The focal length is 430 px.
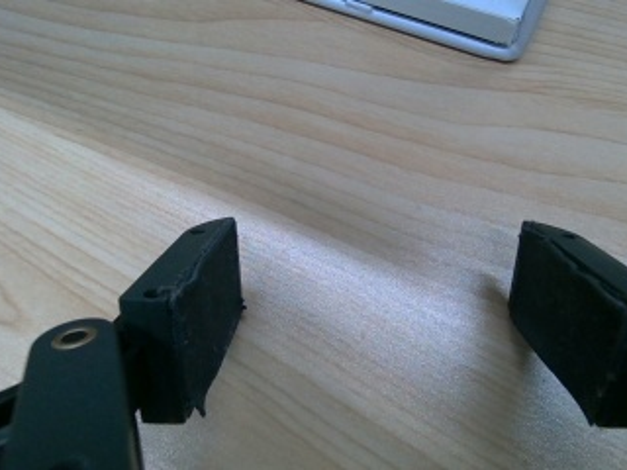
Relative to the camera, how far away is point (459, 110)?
5.26 inches

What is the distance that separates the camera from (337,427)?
3.65 inches

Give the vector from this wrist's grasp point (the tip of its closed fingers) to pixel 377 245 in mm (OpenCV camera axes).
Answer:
(1, -4, 1)

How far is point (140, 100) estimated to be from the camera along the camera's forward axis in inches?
5.61

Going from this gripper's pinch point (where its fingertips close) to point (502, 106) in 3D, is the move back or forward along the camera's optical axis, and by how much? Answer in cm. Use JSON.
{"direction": "forward", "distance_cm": 2.2}

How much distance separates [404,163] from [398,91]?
3.0 centimetres

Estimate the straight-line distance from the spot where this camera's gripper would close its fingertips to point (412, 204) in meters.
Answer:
0.020

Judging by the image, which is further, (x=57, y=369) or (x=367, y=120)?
(x=367, y=120)

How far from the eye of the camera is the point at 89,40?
0.518 ft

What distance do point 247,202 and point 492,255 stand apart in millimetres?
68

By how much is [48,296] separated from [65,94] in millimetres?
72

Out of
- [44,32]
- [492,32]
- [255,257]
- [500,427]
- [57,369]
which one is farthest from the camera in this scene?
[44,32]

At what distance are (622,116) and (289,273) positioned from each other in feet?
0.384

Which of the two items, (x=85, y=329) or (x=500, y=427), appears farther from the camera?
(x=500, y=427)

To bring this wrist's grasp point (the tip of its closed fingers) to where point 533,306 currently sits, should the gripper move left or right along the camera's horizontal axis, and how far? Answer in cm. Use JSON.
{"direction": "right", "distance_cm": 2.7}

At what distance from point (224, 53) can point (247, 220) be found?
69 millimetres

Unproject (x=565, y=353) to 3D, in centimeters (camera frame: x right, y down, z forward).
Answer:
(4.4, 2.1, 7.2)

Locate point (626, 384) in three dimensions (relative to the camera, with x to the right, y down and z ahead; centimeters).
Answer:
(4.8, 2.3, 6.2)

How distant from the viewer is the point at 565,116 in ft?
0.428

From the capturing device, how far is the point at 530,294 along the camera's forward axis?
8.2 cm

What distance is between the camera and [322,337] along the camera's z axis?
10.2 centimetres

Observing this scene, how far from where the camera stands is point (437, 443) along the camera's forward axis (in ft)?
0.295

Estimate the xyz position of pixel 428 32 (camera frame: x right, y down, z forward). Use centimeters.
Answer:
(4.0, -7.1, 14.6)

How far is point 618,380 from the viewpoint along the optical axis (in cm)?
6.2

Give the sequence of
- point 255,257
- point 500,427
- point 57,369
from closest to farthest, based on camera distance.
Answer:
point 57,369, point 500,427, point 255,257

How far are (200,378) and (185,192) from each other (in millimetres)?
66

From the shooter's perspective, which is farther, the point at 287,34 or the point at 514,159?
the point at 287,34
